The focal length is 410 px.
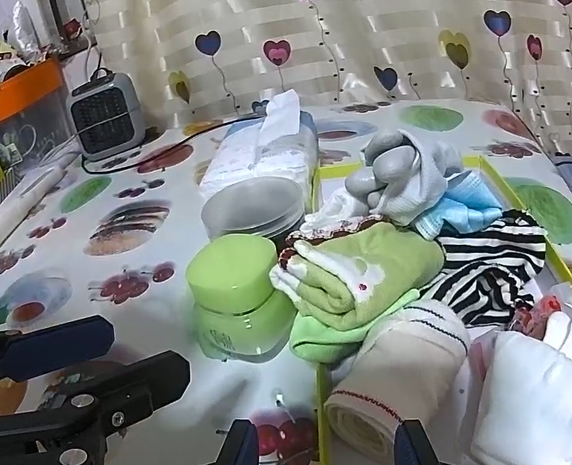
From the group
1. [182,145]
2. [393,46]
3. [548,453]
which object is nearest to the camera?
[548,453]

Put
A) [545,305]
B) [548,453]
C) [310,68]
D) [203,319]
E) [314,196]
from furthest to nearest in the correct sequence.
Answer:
[310,68] > [314,196] > [203,319] > [545,305] > [548,453]

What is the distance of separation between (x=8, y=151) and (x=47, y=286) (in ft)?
1.948

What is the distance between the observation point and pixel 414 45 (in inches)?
25.98

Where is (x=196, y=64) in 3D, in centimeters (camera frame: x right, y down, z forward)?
(-16.6, -31.6, 71.1)

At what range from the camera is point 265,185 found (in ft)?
0.948

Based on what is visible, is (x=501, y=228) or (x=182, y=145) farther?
(x=182, y=145)

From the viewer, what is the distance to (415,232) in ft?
0.807

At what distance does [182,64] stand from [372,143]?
1.986ft

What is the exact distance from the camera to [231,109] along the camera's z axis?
75.2 centimetres

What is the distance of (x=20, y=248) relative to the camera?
0.457 m

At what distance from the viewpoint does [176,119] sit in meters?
0.794

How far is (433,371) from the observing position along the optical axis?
158mm

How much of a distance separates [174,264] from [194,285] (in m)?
0.130

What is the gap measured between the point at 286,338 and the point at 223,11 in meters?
0.636

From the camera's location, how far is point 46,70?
2.480 feet

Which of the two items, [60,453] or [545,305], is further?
[545,305]

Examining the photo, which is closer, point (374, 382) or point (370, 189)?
point (374, 382)

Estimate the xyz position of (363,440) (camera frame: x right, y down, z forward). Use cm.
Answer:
(3.3, 9.0, 16.1)

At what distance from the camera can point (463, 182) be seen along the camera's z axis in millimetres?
235

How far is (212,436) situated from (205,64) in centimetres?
66.7

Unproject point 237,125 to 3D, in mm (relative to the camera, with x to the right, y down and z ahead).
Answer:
(-50, -111, 413)

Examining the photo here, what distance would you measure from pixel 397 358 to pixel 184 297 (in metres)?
0.185
